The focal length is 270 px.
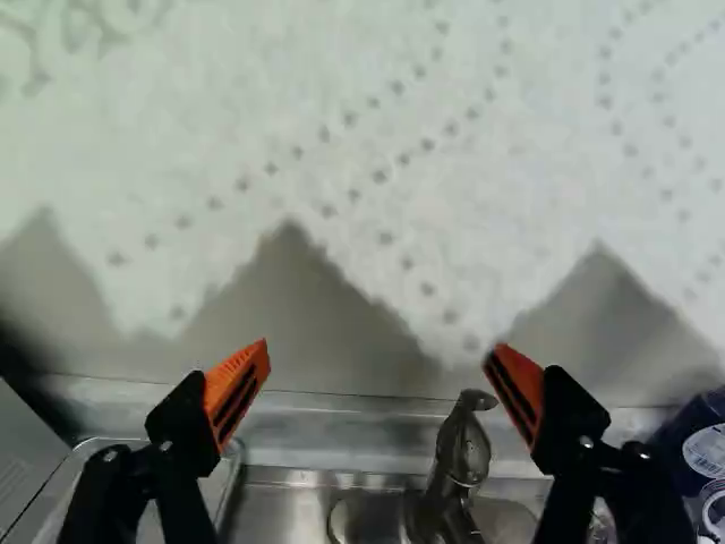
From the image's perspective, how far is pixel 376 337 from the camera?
0.312 metres

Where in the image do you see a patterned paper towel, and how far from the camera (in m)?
(340, 137), 0.203 m

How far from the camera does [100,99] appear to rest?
191 millimetres

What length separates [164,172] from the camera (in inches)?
8.63

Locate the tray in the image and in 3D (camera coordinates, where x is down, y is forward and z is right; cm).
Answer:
(232, 458), at (23.8, 36.1, -18.9)

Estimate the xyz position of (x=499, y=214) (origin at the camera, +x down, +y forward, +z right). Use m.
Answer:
(-0.058, 0.232, 0.108)

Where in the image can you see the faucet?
[461,449]

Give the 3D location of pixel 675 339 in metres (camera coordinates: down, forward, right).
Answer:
(0.068, 0.309, 0.357)

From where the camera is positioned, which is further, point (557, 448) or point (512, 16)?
point (512, 16)

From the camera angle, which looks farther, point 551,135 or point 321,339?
point 321,339

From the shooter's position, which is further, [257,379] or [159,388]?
[159,388]

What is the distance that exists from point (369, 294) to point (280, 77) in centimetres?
19.0

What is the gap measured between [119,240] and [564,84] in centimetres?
39.2

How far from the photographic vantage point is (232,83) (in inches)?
7.32

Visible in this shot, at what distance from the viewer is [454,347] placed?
318 millimetres

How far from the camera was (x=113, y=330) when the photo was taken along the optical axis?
31.7 centimetres

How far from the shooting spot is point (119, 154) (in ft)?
0.696

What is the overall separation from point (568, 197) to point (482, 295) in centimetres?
11.2

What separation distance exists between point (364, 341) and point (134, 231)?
25.1cm

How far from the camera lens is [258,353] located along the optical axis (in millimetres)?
167
